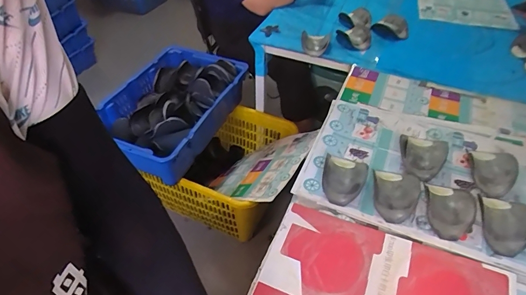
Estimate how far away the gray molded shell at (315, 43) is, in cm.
133.5
